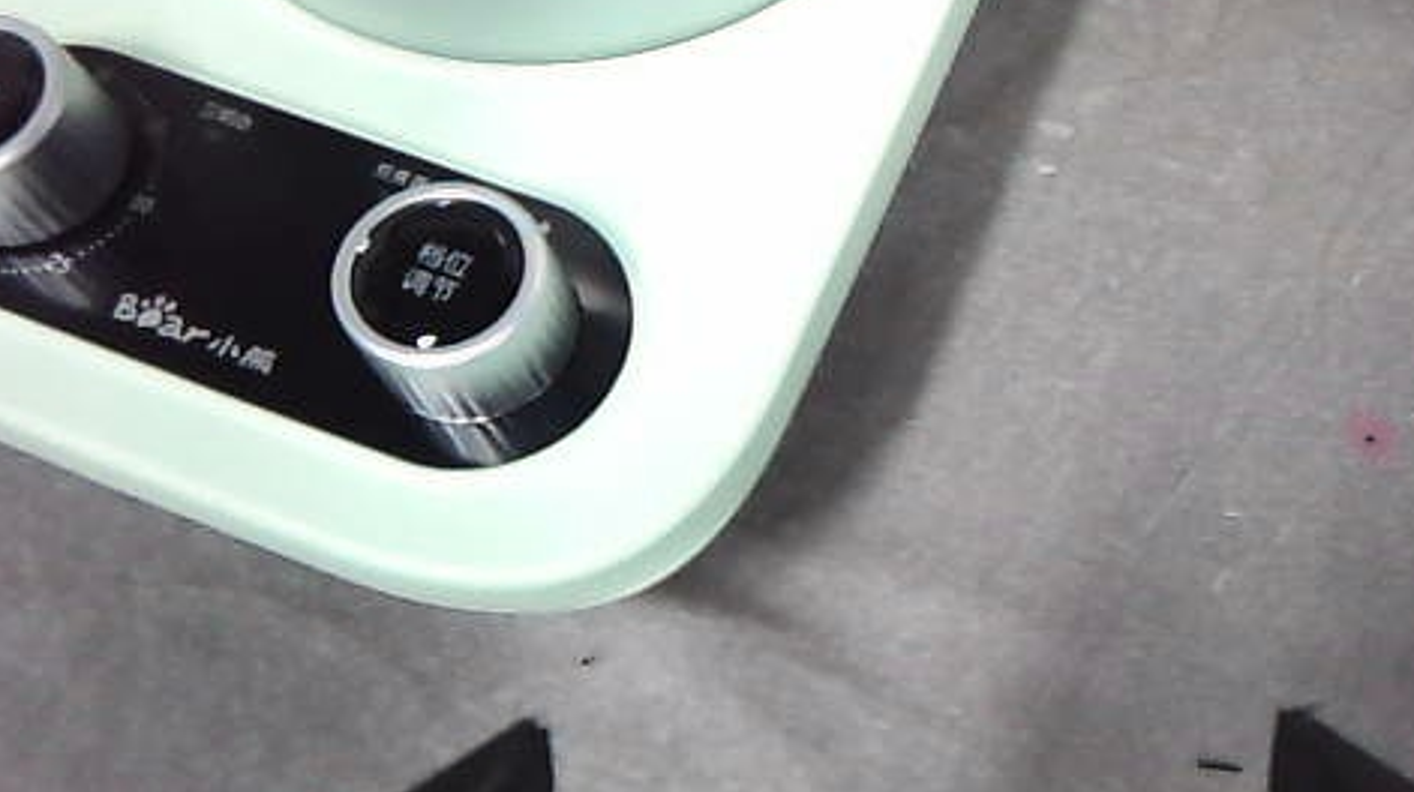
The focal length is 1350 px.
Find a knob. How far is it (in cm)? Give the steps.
Pixel: (25, 142)
Edge pixels: (27, 25), (27, 244)
Apparent size = 244 - 25 = 219 px
Real size ~ 3.6 cm
Distance from the camera = focal length * real size / apparent size = 1350 * 3.6 / 219 = 22.2 cm
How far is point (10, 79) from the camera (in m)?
0.22
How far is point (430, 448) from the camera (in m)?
0.22
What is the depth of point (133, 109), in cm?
24.0
